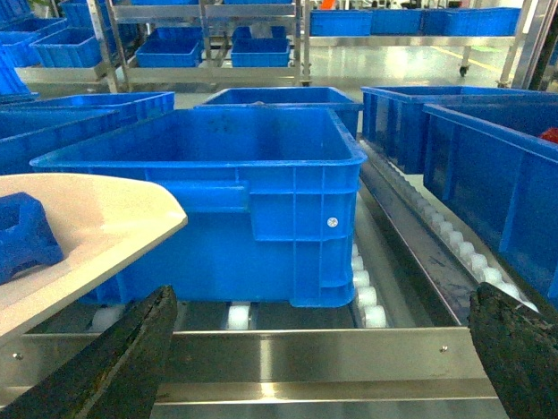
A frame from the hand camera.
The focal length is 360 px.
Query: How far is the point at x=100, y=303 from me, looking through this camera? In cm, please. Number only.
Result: 38.8
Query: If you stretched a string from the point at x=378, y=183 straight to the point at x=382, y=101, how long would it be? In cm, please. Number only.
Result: 32.8
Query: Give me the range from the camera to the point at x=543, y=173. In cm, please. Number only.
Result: 39.4
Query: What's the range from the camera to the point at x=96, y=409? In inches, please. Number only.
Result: 2.6
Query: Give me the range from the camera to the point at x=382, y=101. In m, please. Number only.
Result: 0.933
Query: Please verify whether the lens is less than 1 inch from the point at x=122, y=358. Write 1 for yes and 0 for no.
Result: 0
